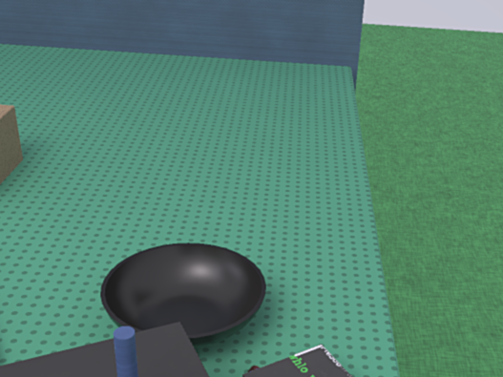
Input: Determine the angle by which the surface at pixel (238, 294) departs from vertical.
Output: 51°
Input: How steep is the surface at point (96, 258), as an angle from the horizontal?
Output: 0°
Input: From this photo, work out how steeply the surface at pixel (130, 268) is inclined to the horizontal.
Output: 66°
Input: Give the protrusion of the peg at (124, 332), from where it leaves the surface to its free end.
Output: 2 in
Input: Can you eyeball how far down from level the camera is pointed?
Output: 28°
